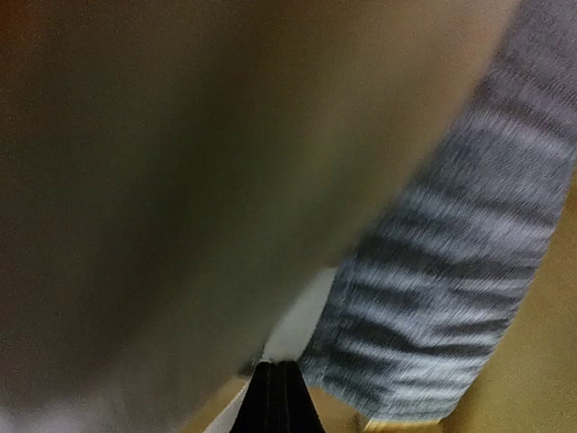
**How do the spot at (467,357) and the spot at (541,135) compare, which is closer to the camera?**
the spot at (541,135)

**dist the spot at (468,280) to the spot at (532,256) (mm)?**
about 21 millimetres

**what depth is the spot at (529,267) at
[mm]**
about 64 millimetres

**Distance of the spot at (532,256) from camera < 150 millimetres? Reply YES or NO.**
YES

**Estimate how far from the lens the spot at (468,280) is. [mm]**
about 67 millimetres

